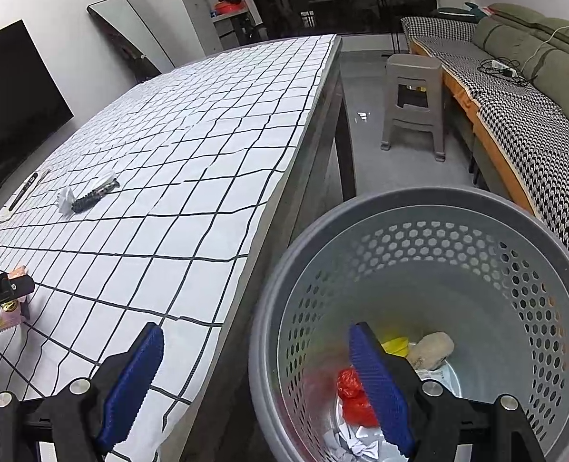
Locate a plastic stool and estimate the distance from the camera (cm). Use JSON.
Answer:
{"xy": [415, 95], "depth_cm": 134.0}

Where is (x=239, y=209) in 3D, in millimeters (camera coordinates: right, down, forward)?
(-35, -17, 226)

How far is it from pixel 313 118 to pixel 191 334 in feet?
0.958

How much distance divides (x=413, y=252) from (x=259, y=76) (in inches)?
17.17

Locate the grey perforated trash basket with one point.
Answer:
(541, 267)

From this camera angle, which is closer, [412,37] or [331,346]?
[331,346]

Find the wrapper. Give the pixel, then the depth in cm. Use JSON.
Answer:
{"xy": [10, 317], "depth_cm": 16.3}

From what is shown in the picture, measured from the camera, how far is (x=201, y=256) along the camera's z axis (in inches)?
7.90

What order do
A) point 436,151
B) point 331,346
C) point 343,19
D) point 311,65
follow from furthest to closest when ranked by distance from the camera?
point 343,19, point 436,151, point 311,65, point 331,346

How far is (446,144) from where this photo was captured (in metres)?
1.485

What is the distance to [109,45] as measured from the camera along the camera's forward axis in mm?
1646

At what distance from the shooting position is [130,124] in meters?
0.531

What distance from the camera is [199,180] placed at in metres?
0.275

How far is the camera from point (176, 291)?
7.23 inches

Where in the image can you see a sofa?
[541, 91]

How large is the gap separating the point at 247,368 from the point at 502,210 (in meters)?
0.244

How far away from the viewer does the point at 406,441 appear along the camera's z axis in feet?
0.187

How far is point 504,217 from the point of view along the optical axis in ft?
0.673

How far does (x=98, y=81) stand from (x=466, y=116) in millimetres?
2309

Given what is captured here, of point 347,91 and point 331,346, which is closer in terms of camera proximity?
point 331,346

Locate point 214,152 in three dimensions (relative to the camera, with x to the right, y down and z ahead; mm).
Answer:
(-76, -88, 312)
